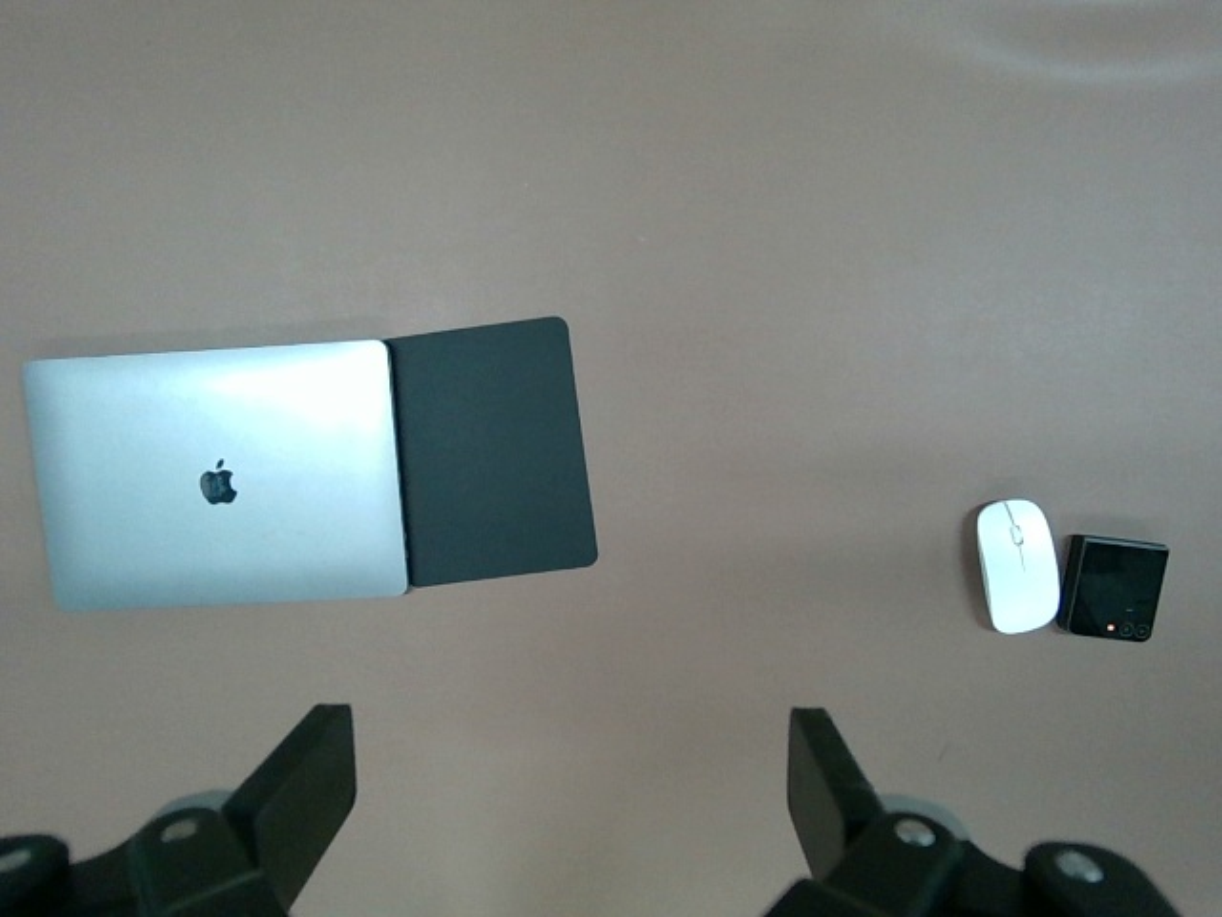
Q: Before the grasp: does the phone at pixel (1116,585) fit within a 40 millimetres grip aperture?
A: No.
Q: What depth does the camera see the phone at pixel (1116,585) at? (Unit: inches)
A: It's 24.2 inches away.
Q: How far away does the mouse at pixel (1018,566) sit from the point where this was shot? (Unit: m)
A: It's about 0.598 metres away.
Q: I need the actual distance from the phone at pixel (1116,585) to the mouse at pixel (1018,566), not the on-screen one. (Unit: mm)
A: Looks like 96 millimetres.
